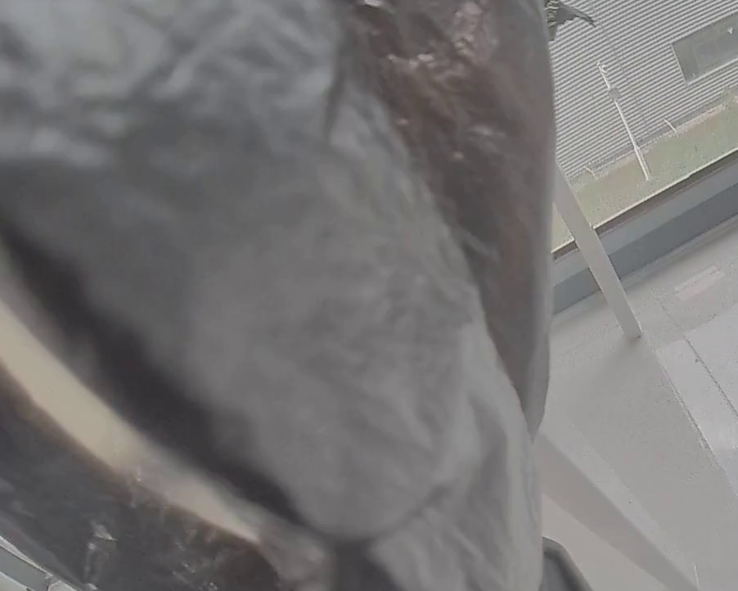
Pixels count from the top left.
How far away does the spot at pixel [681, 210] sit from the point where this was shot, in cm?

Around 54.6 centimetres

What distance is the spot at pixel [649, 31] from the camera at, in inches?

Around 18.7 inches

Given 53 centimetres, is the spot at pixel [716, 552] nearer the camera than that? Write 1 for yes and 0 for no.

1

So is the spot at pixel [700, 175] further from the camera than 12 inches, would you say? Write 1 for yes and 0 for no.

1

